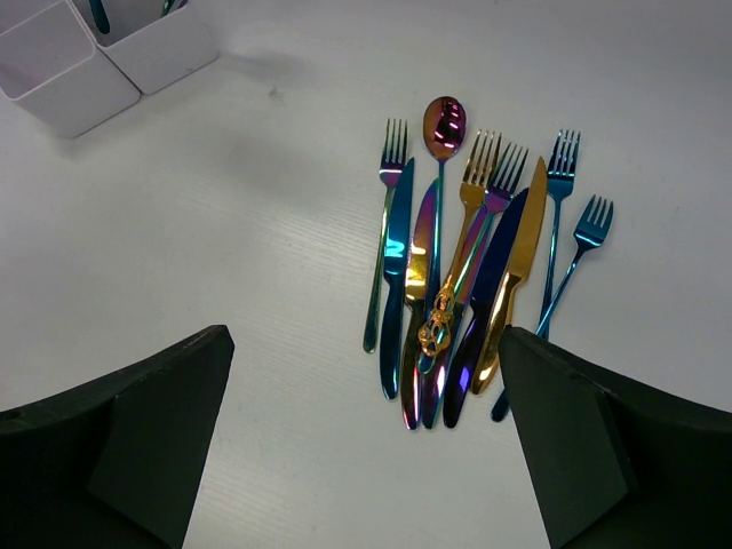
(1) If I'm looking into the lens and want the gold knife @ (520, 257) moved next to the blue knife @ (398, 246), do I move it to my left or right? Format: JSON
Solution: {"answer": "right"}
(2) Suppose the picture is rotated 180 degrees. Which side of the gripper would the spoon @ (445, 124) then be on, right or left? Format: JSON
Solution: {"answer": "left"}
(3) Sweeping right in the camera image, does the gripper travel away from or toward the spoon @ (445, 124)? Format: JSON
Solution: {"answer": "toward"}
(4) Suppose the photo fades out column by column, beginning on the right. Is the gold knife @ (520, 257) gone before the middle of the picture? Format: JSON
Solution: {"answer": "yes"}
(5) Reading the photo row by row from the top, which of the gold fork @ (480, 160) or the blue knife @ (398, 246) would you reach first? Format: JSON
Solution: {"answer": "the gold fork"}
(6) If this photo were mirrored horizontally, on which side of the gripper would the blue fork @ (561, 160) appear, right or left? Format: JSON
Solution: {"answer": "left"}
